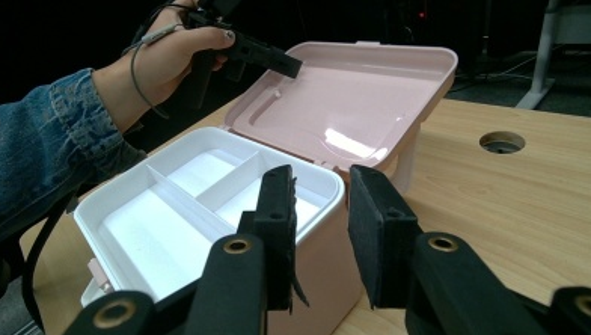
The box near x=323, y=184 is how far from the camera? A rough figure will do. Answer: 0.25 m.
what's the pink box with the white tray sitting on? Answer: a light wood table
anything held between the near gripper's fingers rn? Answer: no, nothing between them
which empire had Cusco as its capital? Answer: Cusco was the capital of the Inca Empire.
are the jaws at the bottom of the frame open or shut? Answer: slightly open
